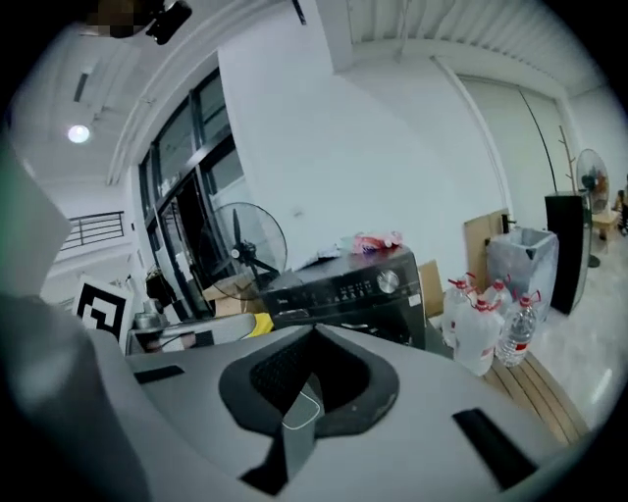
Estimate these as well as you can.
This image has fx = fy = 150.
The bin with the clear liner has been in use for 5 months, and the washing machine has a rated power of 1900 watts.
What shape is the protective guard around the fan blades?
The guard around the fan blades is round.
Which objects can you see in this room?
Fans, a washing machine, plastic bottles, a bin, a black-and-white marker, windows
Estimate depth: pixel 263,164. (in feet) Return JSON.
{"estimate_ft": 3.9}
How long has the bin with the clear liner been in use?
The bin with the clear liner has been in use for 5 months.
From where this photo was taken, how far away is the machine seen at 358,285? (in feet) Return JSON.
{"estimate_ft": 1.4}
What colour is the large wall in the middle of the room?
White
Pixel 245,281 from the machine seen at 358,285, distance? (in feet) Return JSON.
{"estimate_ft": 4.5}
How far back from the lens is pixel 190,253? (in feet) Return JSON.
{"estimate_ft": 6.5}
